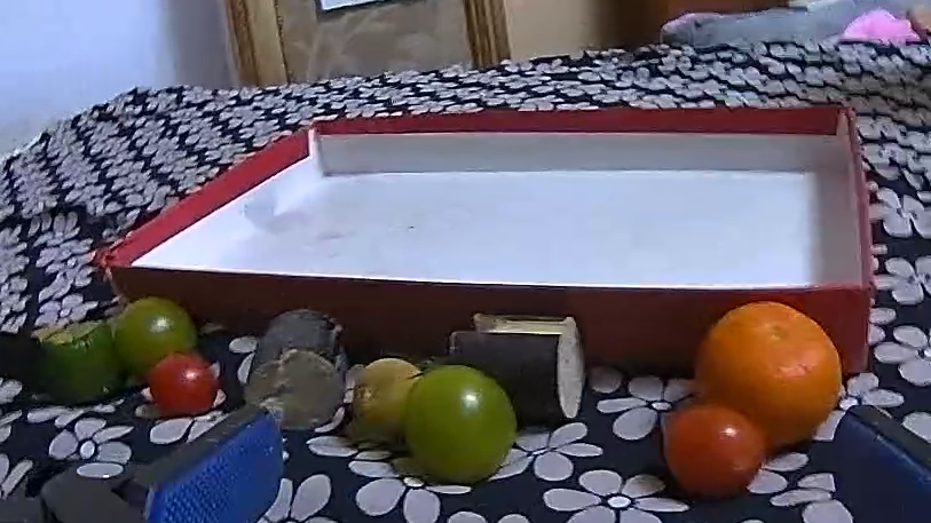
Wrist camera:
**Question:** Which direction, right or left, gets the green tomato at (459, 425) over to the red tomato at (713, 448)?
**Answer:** Right

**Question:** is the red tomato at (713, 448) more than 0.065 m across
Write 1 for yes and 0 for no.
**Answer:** 0

